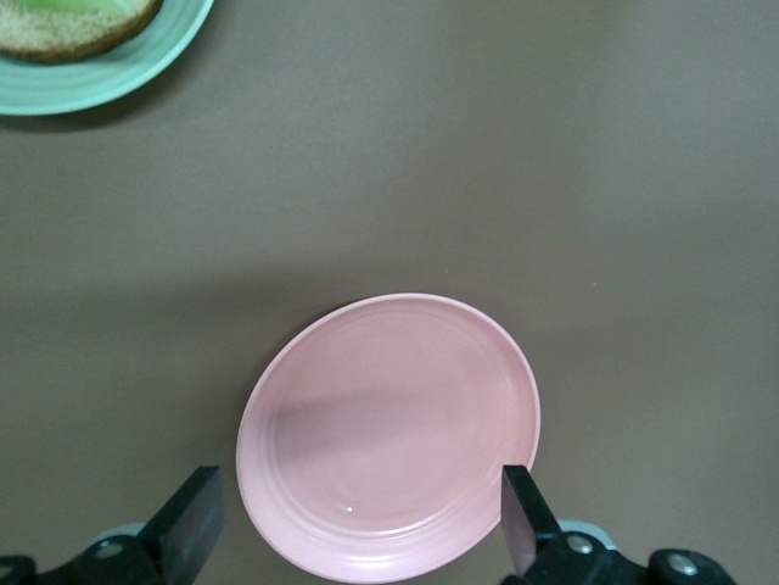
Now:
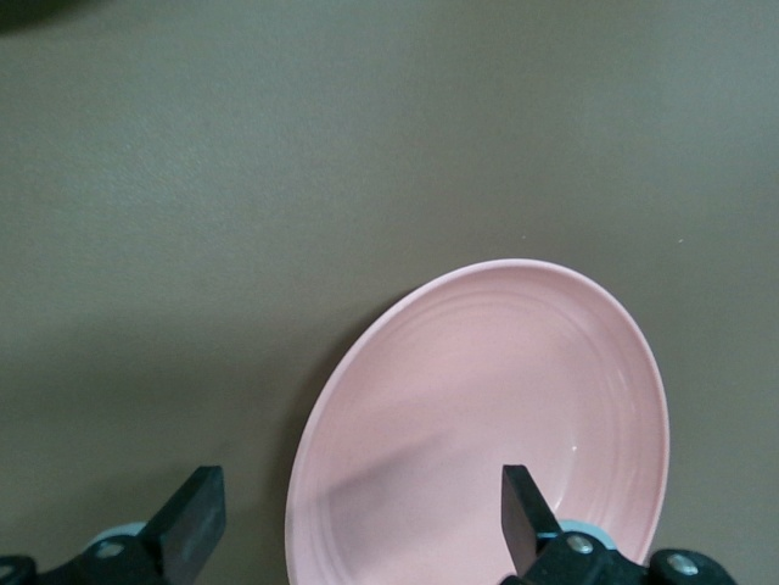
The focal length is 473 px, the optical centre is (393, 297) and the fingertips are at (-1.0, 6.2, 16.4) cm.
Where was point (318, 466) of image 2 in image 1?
[271, 394]
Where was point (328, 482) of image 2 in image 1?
[278, 404]
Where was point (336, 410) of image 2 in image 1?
[293, 359]
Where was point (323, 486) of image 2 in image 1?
[274, 408]
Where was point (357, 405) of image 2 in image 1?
[309, 360]
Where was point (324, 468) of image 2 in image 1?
[276, 397]
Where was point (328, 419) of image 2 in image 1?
[286, 364]
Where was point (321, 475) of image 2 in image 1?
[273, 401]
